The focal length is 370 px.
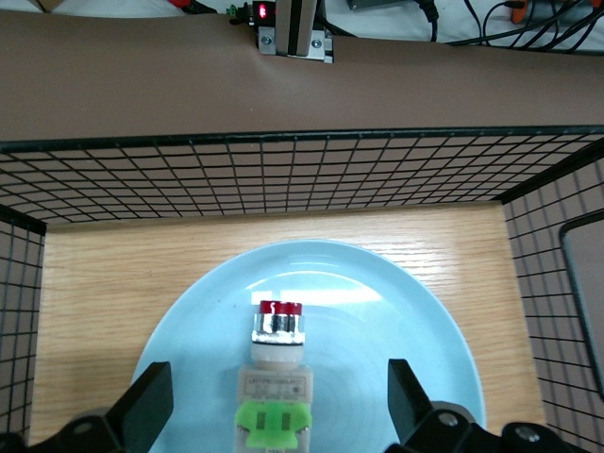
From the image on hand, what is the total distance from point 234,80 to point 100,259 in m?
0.275

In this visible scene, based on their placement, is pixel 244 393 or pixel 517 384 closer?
pixel 244 393

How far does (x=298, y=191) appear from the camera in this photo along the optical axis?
20.1 cm

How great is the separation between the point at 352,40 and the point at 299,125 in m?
0.133

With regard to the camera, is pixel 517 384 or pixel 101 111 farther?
pixel 101 111

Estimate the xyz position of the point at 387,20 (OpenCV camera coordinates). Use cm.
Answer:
(10.2, -26.0, 44.9)

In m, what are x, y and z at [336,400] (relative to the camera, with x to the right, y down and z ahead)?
(0.018, 0.095, 0.203)

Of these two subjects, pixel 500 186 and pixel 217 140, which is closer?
pixel 217 140

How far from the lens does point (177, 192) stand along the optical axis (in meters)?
0.220

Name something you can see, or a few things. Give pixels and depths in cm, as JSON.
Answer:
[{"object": "plate", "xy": [406, 311], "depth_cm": 21.8}, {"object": "red button", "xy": [276, 364], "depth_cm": 18.7}]

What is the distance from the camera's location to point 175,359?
7.65 inches

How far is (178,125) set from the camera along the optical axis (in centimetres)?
39.1

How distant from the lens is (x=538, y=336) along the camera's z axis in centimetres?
23.3

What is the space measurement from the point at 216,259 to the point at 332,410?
4.25 inches

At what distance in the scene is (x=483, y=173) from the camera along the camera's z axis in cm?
20.6

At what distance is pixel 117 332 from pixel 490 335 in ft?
0.725

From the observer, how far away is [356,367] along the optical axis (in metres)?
0.210

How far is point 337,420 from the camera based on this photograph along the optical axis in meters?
0.201
